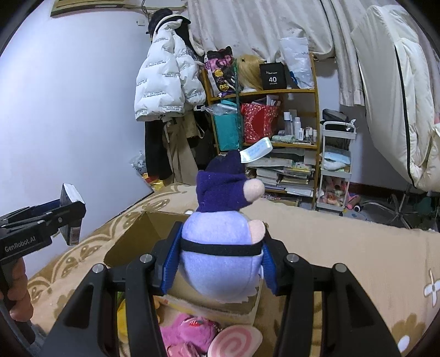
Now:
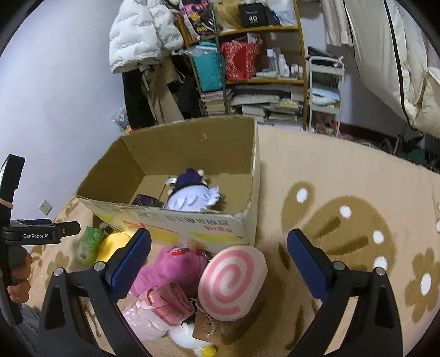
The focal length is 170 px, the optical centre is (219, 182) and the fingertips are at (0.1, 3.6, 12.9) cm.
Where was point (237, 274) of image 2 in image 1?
[238, 344]
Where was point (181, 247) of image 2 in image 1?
[196, 318]
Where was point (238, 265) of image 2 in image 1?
[239, 338]
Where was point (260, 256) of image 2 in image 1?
[257, 333]
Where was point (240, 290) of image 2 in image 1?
[239, 354]
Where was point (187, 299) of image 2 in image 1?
[199, 355]
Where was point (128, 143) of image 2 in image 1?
[152, 218]
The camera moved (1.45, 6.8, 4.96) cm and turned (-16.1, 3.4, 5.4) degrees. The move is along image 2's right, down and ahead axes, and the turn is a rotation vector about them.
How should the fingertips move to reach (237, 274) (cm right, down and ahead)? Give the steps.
In image 1: (238, 344)
Lens distortion: too large to triangulate
Depth ~ 13.7 cm
Right of the camera ~ 1.6 cm
Down from the camera ~ 8.3 cm
From the fingertips = (right, down, depth) - fingertips = (1.6, 8.3, 13.7) - (0.1, 3.6, 12.9) = (1.5, 4.7, 0.8) cm
Between the fingers? no
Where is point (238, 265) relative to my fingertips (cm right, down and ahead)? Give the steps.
In image 1: (239, 338)
Lens distortion: too large to triangulate
Depth ~ 14.2 cm
Right of the camera ~ 1.7 cm
Down from the camera ~ 7.6 cm
From the fingertips = (right, down, depth) - fingertips = (1.7, 7.6, 14.2) - (0.1, 3.6, 12.9) = (1.6, 4.0, 1.3) cm
Between the fingers? no
